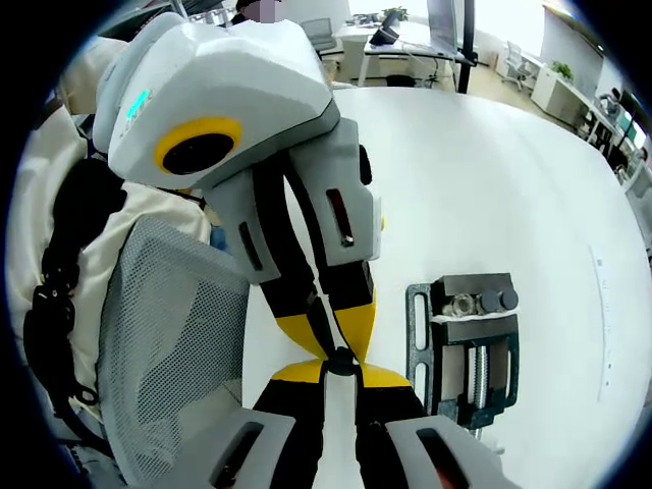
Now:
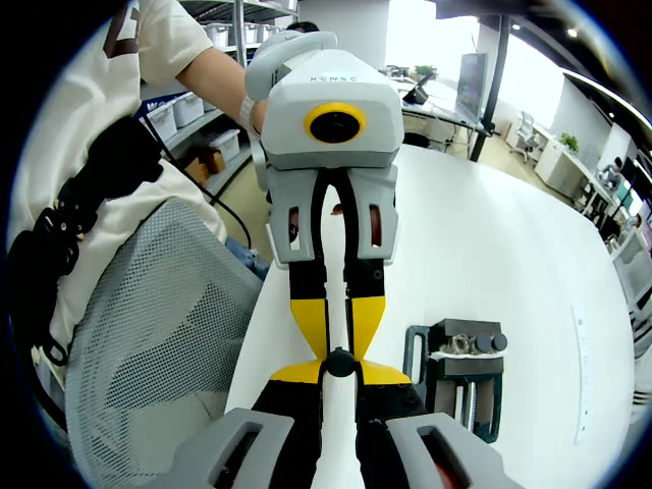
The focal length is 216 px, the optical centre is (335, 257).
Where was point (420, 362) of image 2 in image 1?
[424, 324]
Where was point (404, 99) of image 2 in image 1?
[371, 42]
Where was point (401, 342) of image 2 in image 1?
[402, 305]
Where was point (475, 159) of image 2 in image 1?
[463, 91]
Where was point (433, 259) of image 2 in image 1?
[427, 205]
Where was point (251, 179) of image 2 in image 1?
hidden
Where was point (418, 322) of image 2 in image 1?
[417, 280]
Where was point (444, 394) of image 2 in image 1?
[453, 360]
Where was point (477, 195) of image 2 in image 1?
[469, 127]
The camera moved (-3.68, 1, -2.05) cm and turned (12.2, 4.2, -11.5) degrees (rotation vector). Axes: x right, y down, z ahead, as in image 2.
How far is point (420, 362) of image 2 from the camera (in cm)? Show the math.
In image 1: (424, 324)
Lens distortion: too large to triangulate
Estimated depth ~ 21.0 cm
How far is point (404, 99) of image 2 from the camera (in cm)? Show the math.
In image 1: (371, 42)
Lens distortion: too large to triangulate
Estimated depth ~ 52.1 cm
